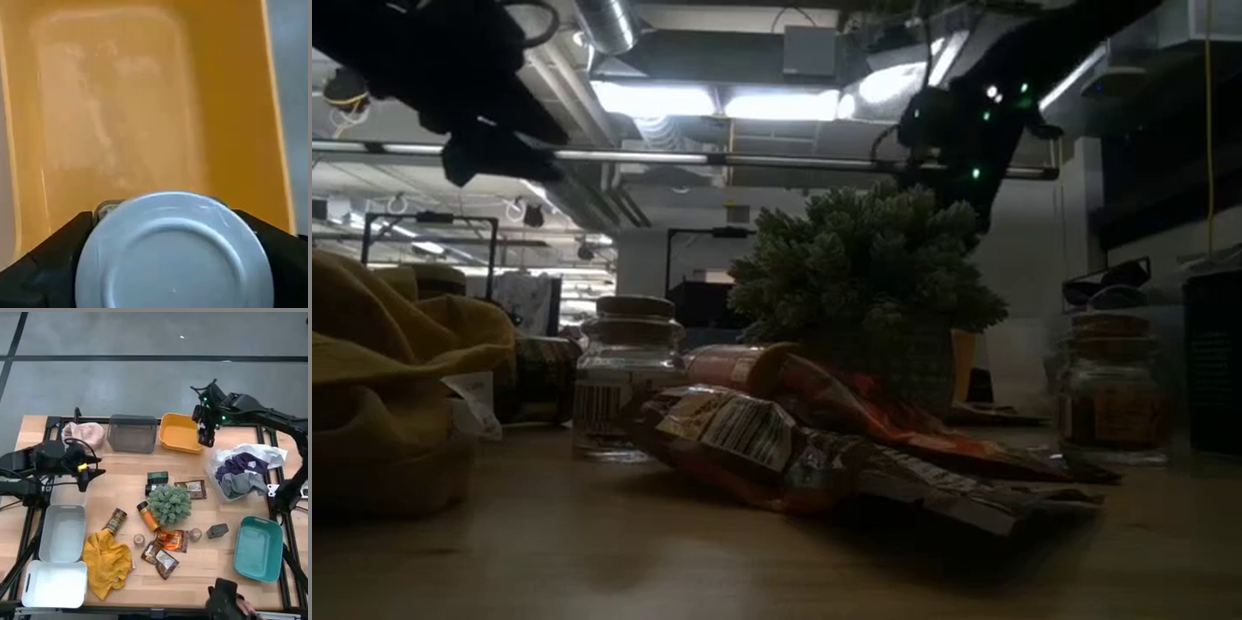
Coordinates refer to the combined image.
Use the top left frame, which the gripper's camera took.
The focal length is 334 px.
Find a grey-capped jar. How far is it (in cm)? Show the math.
Pixel: (172, 278)
Edges: (76, 274), (271, 274)
Apparent size = 271 - 76 = 195 px
Actual size ≈ 4.4 cm
Distance = focal length * actual size / apparent size = 334 * 4.4 / 195 = 7.5 cm
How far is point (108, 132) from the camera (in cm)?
23.6
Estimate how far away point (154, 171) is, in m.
0.239
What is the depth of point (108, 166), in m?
0.235
